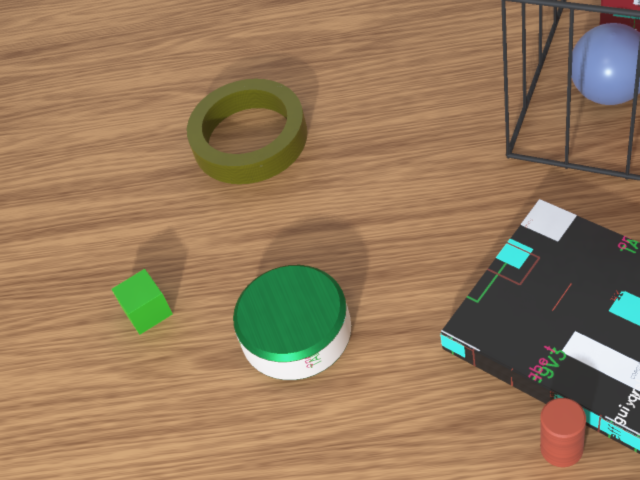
the cylinder at <562, 432> distance to camera:
66.5 cm
width of the can at <292, 322> in scene:
8.2 cm
camera range to the ball:
83.6 cm
